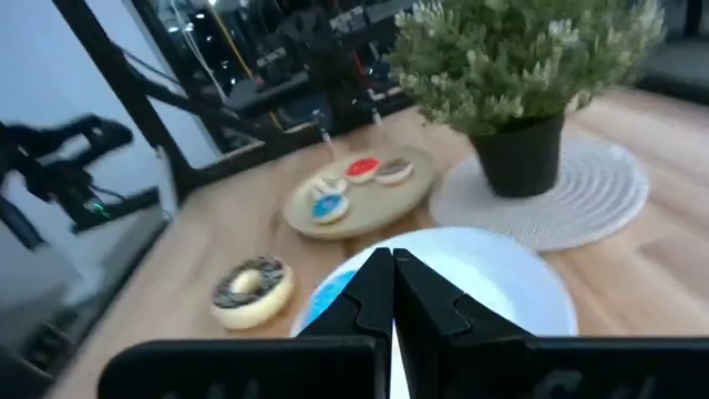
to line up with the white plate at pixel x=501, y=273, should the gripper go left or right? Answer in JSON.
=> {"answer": "right"}
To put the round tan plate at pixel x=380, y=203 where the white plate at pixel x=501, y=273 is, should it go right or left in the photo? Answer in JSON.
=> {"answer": "right"}
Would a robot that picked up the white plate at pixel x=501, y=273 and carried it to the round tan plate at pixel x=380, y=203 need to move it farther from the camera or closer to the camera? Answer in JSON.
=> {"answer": "farther"}
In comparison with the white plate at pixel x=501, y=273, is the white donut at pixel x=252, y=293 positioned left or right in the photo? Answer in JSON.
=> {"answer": "left"}
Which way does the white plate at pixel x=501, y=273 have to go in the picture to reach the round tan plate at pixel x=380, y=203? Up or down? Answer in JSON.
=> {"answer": "up"}
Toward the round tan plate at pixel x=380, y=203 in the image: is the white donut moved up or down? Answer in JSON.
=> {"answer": "up"}
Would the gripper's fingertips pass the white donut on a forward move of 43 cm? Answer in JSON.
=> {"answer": true}
